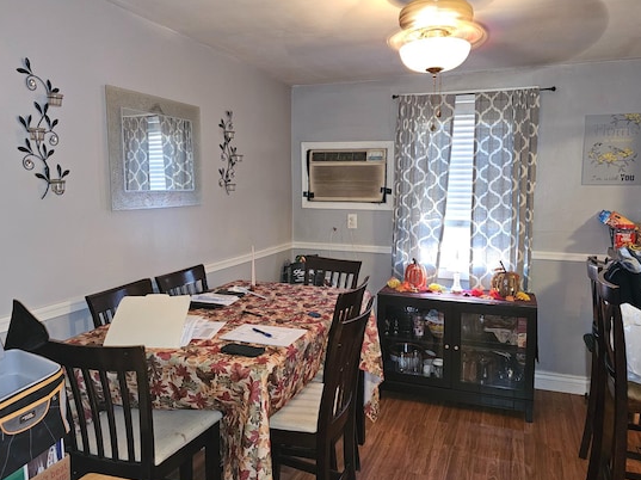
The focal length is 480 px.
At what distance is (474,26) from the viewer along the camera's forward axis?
2098 millimetres

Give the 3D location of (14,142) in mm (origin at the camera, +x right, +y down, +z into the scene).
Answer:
(-1205, -385, 1917)

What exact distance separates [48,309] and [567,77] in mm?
3420

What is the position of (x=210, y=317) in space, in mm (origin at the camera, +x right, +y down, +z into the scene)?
(-508, 356, 2249)

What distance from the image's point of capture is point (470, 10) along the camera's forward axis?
2.02 m

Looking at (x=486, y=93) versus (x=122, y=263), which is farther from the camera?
(x=486, y=93)

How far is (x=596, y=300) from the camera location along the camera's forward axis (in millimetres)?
2247

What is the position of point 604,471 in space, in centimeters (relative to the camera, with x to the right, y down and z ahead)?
(121, 98, 203)

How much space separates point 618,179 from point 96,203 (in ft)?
10.6

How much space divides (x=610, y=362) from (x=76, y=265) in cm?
234

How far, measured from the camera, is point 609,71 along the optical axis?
3.17 m

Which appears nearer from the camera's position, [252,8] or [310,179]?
[252,8]

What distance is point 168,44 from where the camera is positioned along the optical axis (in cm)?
265

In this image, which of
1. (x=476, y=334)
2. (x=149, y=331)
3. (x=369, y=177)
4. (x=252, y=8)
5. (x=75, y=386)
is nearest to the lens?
(x=75, y=386)

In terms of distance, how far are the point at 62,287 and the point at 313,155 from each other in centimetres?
236

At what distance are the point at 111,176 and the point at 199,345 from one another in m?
1.02

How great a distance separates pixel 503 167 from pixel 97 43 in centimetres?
266

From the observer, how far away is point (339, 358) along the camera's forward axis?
71.0 inches

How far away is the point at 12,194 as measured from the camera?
6.30ft

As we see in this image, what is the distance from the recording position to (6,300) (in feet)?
6.32

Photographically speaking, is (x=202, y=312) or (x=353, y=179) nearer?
(x=202, y=312)

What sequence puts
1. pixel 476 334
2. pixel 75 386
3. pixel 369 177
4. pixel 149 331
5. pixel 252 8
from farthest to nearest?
pixel 369 177 > pixel 476 334 > pixel 252 8 > pixel 149 331 > pixel 75 386

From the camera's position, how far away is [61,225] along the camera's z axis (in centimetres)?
213
